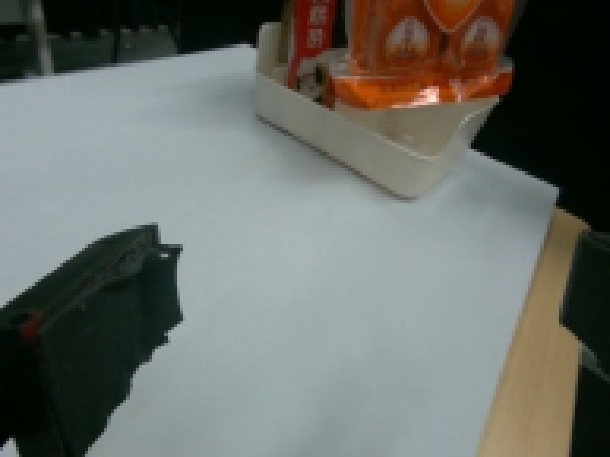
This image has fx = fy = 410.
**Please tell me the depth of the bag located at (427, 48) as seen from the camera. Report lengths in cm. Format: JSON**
{"result_cm": 32.9}

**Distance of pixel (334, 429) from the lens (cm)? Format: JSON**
{"result_cm": 20.8}

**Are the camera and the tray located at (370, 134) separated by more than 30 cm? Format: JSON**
{"result": true}

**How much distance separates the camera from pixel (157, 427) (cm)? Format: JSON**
{"result_cm": 19.2}

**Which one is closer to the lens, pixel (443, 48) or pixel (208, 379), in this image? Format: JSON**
{"result": "pixel (208, 379)"}

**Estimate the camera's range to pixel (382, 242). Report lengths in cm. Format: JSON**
{"result_cm": 33.5}

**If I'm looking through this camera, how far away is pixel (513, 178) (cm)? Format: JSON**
{"result_cm": 48.7}

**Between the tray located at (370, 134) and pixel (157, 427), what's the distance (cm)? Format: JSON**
{"result_cm": 28.6}

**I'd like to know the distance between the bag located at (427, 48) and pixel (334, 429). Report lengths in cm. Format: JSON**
{"result_cm": 28.9}

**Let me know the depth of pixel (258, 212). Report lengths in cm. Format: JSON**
{"result_cm": 33.2}

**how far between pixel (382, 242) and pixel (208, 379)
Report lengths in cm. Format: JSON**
{"result_cm": 17.8}

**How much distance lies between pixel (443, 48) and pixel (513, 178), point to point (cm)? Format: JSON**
{"result_cm": 22.7}

